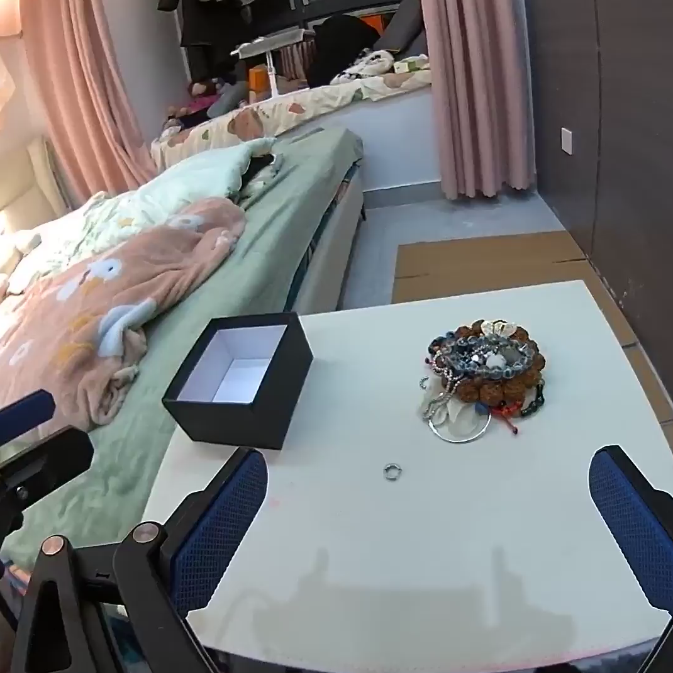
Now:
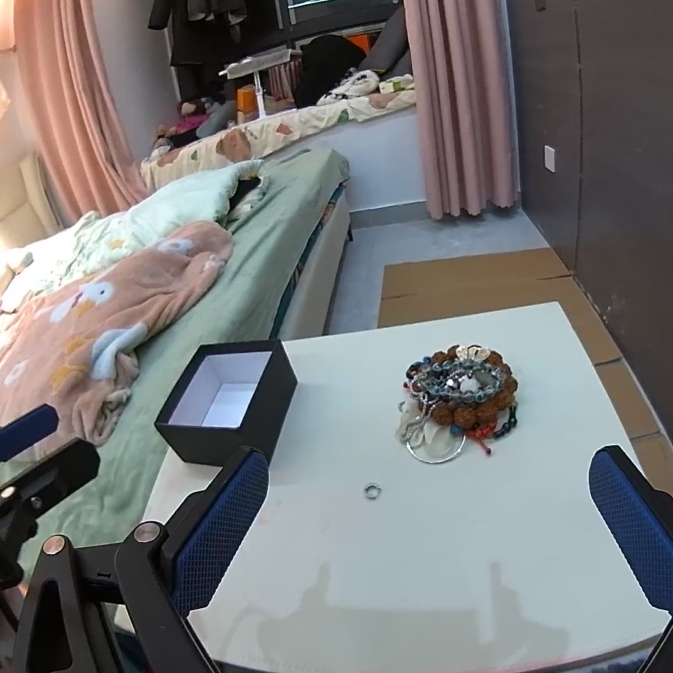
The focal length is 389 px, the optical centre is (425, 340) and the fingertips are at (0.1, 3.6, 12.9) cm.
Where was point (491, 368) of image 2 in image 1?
[518, 344]
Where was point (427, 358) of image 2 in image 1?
[450, 333]
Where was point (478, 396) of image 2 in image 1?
[506, 373]
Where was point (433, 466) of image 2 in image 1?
[456, 445]
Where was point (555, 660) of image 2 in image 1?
[561, 651]
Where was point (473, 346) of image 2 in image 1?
[499, 322]
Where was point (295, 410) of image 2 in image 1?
[310, 387]
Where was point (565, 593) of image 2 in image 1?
[579, 580]
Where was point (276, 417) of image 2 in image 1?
[290, 394]
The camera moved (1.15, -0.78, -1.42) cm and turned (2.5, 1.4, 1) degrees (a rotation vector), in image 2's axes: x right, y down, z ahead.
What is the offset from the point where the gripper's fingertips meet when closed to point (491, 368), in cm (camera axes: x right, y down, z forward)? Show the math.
Match in image 1: (518, 344)
Lens distortion: small
With the camera's turn undone = (518, 344) rotated by (-2.5, -1.4, -1) degrees = (508, 359)
Parallax in x = 508 - 491 = 17 px
Pixels from centre = 508 - 425 = 83 px
Depth = (focal length * move right - pixels from centre * move ahead) / parallax = (389 * 1.15 - 83 * (-1.42)) / 17 = (447.35 - (-117.86)) / 17 = 565.21 / 17 = 33.2 cm
Right of the camera = (x - centre x) * depth / focal length = (491 - 425) * 33.2 / 389 = 5.6 cm
Down from the camera = (y - centre y) * depth / focal length = (368 - 340) * 33.2 / 389 = 2.4 cm
From the fingertips = (right, down, depth) - fingertips = (5.6, 2.4, 33.2) - (0.1, 3.6, 12.9) = (5.5, -1.2, 20.3) cm
Is that point where the fingertips would close? no
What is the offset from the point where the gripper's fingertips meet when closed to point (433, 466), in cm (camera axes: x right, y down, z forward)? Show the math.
Match in image 1: (456, 445)
Lens distortion: small
With the camera's turn undone = (456, 445) rotated by (-2.5, -1.4, -1) degrees = (449, 463)
Parallax in x = 449 - 433 = 16 px
Pixels from centre = 449 - 425 = 24 px
Depth = (focal length * move right - pixels from centre * move ahead) / parallax = (389 * 1.15 - 24 * (-1.42)) / 16 = (447.35 - (-34.08)) / 16 = 481.43 / 16 = 30.1 cm
Right of the camera ≈ 0.6 cm
Down from the camera ≈ 10.1 cm
From the fingertips = (right, down, depth) - fingertips = (0.6, 10.1, 30.1) - (0.1, 3.6, 12.9) = (0.5, 6.5, 17.2) cm
Is that point where the fingertips would close? no
